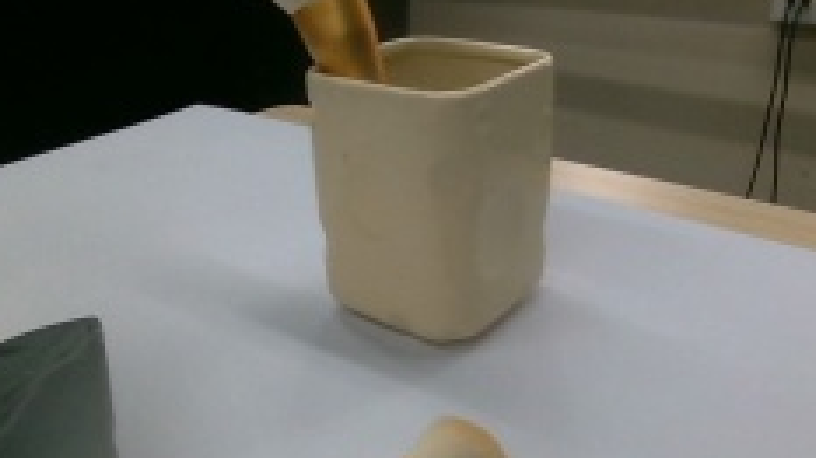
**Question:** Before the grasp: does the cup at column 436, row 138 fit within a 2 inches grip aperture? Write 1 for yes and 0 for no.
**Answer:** 0

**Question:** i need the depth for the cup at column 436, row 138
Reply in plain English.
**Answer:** The cup at column 436, row 138 sits about 10.6 inches away.

